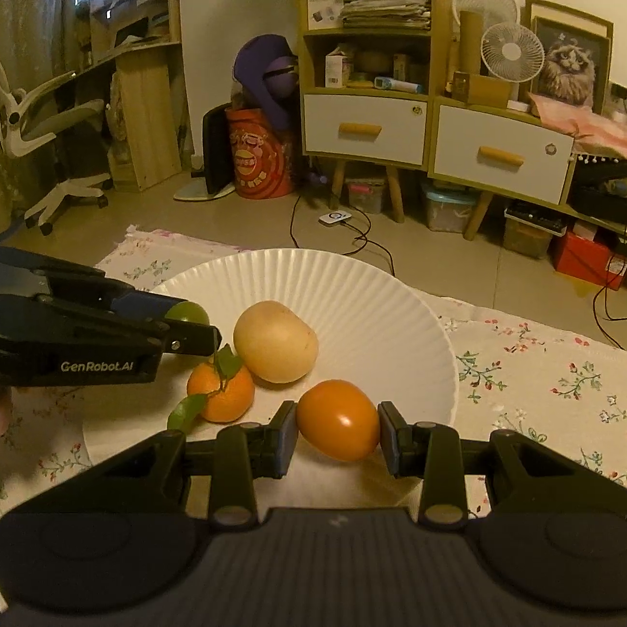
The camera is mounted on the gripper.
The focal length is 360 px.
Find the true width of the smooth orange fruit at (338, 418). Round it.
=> 4 cm
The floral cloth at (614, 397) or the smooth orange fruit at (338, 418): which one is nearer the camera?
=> The smooth orange fruit
